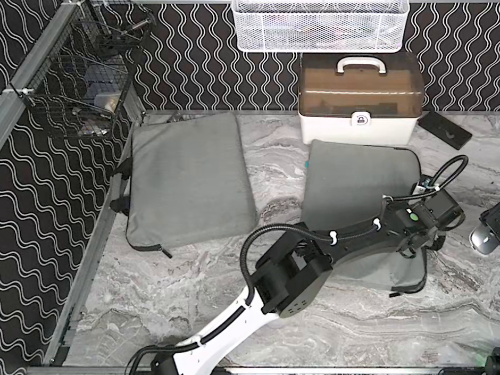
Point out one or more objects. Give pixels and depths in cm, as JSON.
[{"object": "black flat pouch", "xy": [447, 132], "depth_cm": 115.5}, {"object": "brown lid storage box", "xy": [355, 98], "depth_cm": 98.2}]
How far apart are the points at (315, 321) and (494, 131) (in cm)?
77.4
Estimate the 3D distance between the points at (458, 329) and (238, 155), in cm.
68.5
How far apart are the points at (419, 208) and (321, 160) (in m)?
0.380
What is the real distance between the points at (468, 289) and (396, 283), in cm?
16.8
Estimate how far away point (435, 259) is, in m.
0.932
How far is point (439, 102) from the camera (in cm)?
124.6
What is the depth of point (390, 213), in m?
0.707
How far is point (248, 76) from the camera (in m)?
1.179
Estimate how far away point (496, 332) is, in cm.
83.1
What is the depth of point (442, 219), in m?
0.756
